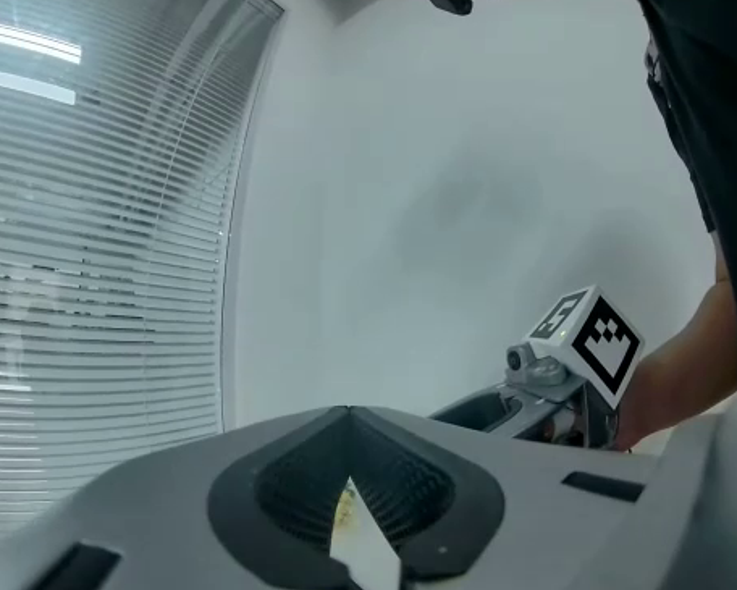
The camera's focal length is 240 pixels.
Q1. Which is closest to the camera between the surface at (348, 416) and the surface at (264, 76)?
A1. The surface at (348, 416)

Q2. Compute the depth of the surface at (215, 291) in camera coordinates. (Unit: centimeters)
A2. 49.9 cm

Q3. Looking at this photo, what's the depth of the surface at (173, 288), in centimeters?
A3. 42.0 cm

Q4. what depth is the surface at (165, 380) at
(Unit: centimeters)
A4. 38.8 cm

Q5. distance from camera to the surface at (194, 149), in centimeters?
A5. 44.6 cm

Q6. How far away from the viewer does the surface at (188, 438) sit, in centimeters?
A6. 40.4 cm

